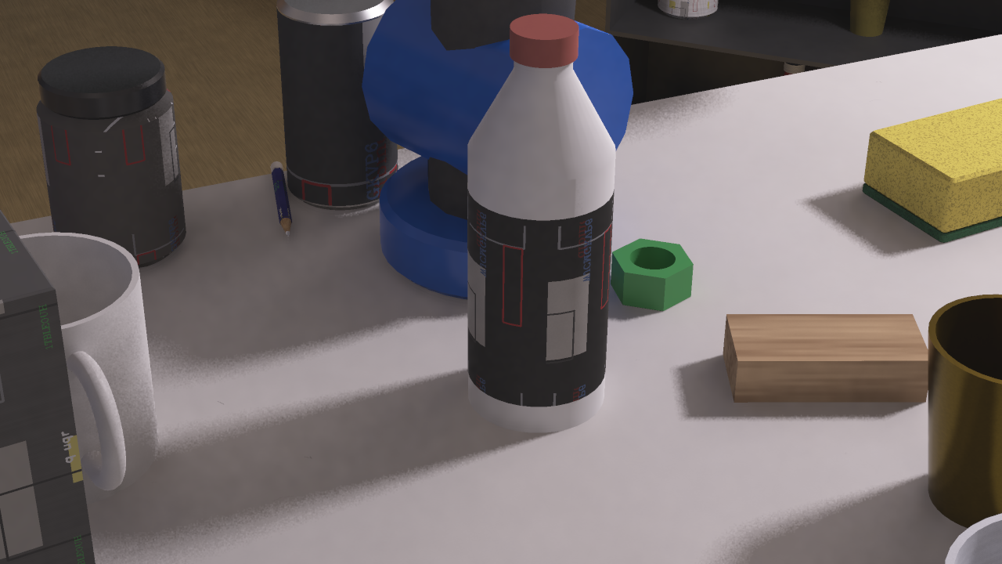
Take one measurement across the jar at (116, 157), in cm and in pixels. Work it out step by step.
True size ≈ 7.1 cm
Edges: (44, 165), (178, 151)
Size in the image = √((178 − 44)² + (165 − 151)²) = 135 px
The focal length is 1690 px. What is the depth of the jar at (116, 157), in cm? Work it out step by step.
Distance = focal length × true size ÷ size in the image = 1690 × 7.1 ÷ 135 = 88.9 cm
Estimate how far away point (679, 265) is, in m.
0.900
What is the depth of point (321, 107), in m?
0.957
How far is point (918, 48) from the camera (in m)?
2.339
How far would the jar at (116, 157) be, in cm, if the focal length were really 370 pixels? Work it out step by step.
Distance = focal length × true size ÷ size in the image = 370 × 7.1 ÷ 135 = 19.5 cm
